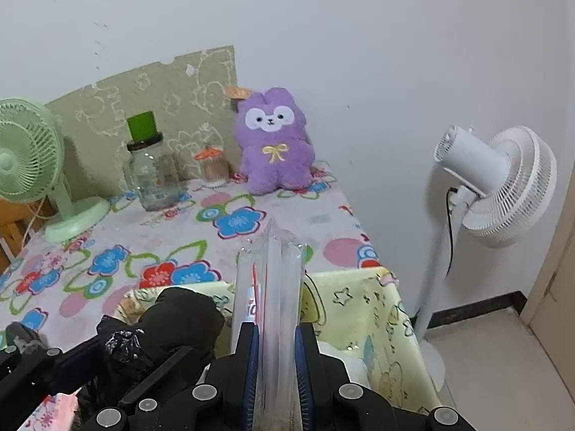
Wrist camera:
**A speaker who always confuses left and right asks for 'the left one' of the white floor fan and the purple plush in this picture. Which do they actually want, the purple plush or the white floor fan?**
the white floor fan

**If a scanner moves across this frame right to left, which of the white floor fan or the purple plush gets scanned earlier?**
the white floor fan

